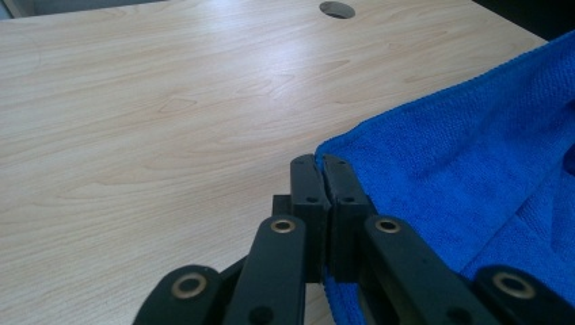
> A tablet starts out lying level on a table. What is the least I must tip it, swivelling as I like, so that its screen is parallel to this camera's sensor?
38 degrees.
